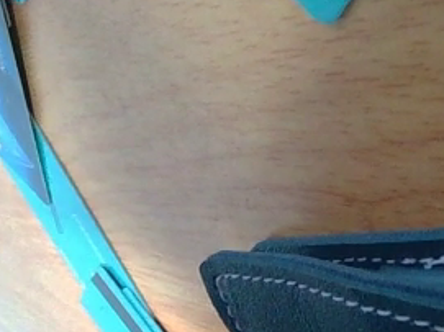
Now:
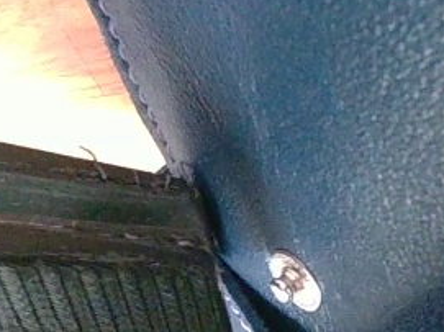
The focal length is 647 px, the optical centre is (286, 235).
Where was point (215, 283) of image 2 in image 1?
moved
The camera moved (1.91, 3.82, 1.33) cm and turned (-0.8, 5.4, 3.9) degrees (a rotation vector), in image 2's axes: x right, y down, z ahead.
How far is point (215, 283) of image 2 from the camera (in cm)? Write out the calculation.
Match in image 1: it moved, so can't triangulate
Estimated depth ~ 7.0 cm
